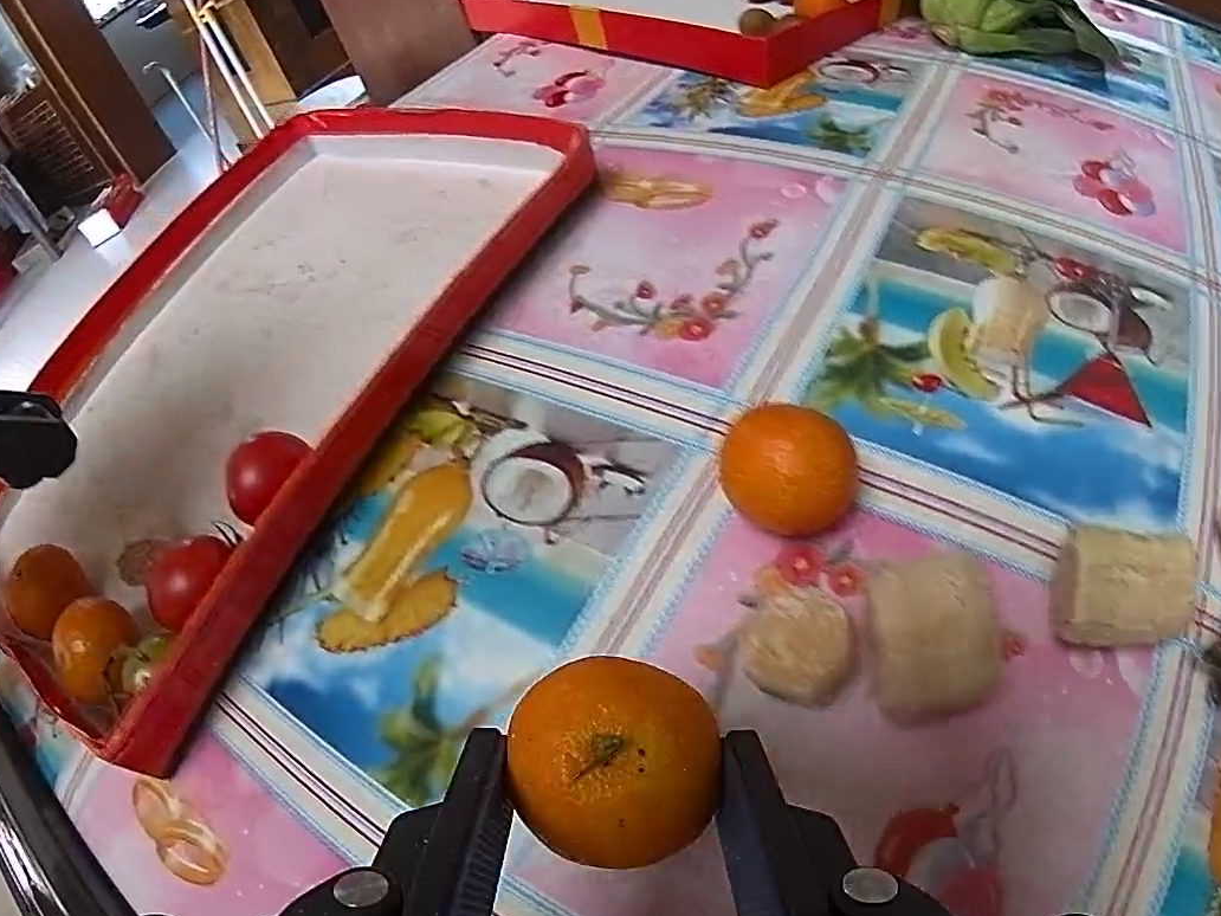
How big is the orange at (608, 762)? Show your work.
Actual span ≈ 3.3 cm
Endpoints: (506, 762), (718, 762)
Span in pixels = 718 - 506 = 212 px
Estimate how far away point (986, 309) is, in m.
0.211
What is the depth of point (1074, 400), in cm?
18.8
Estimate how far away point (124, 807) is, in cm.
19.1
